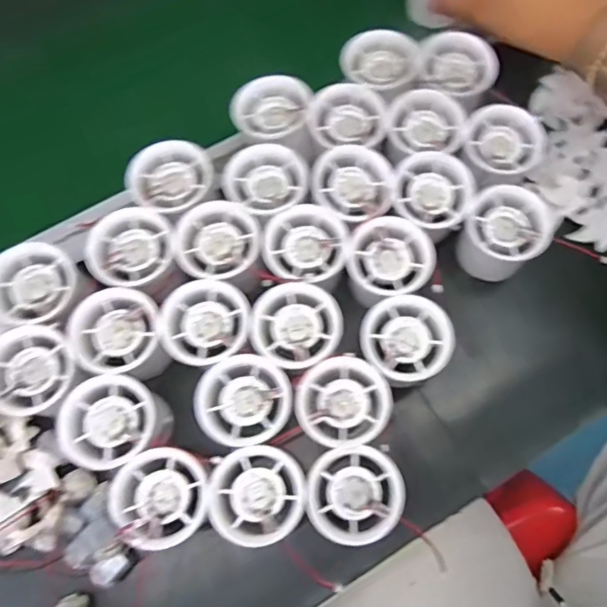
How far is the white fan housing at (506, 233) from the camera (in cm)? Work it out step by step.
Edge pixels: (460, 231), (555, 231)
Real size ~ 7.1 cm
Size in pixels = 555 - 460 = 95 px
Focal length ~ 540 px
Depth = focal length * real size / size in pixels = 540 * 7.1 / 95 = 40.4 cm
